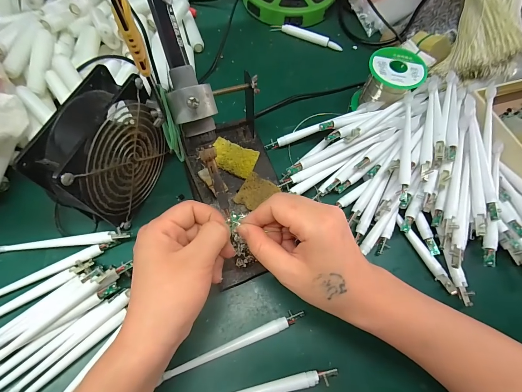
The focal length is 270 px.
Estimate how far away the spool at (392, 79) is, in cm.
35.4
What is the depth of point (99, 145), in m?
0.234
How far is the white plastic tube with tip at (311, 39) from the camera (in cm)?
42.9
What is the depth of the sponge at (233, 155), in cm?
32.4
